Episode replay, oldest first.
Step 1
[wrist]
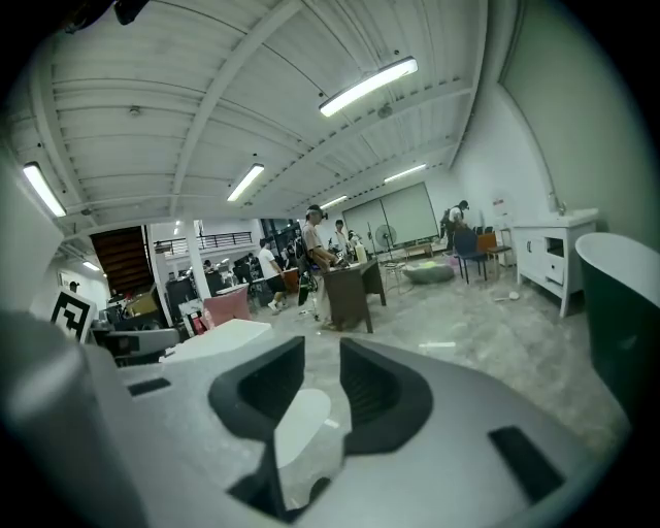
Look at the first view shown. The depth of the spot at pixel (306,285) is seven feet.
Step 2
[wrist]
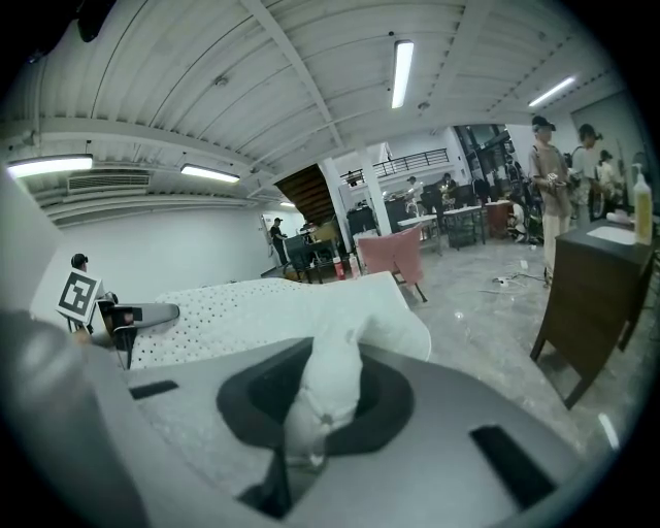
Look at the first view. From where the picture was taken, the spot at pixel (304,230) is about six feet away.
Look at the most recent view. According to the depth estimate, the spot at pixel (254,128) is six feet from the camera.
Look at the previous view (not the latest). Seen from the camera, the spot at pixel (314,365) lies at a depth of four feet.
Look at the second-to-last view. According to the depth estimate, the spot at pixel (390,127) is seven feet from the camera.
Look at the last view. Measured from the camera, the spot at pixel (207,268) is ten feet away.
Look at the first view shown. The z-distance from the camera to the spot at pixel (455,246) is seven feet.
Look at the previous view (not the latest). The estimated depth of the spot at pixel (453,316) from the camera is four feet.
